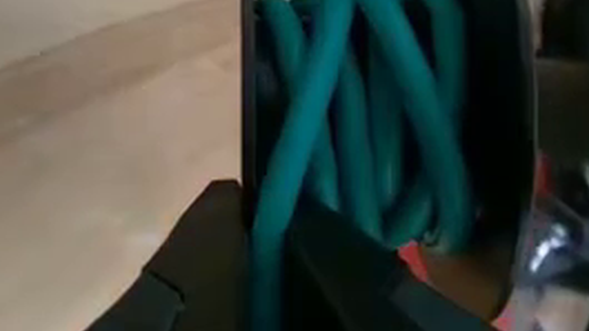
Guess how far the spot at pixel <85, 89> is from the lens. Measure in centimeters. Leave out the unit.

16.2

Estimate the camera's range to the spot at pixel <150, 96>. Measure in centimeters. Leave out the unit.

18.2

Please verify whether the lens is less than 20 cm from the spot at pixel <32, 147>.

yes

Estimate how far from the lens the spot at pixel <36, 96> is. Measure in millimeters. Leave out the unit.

149

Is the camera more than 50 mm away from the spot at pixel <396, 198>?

yes

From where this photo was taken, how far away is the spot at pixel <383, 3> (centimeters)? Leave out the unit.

10.5

